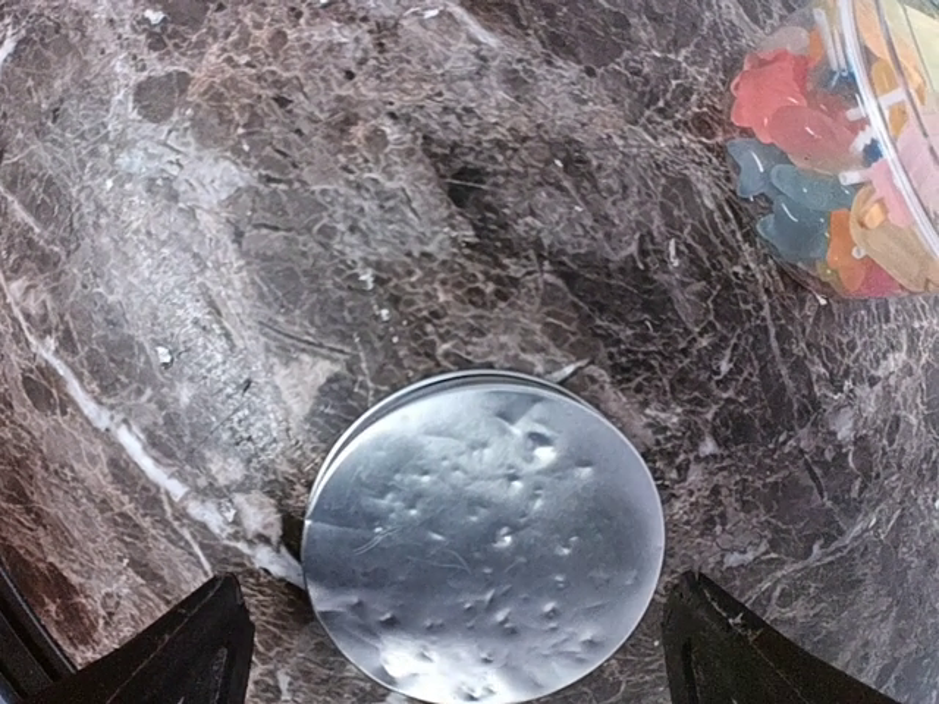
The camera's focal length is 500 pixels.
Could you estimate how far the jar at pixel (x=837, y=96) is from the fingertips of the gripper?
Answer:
13.3cm
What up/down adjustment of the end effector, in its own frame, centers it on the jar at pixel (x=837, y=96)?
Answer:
up by 10.3cm
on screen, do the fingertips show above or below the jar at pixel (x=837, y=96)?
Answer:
below
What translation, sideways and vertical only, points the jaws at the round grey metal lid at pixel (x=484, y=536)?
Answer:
right by 0.6cm, up by 0.8cm
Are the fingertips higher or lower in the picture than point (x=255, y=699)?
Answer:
higher
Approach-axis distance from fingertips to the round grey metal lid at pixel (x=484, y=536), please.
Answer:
1.3cm
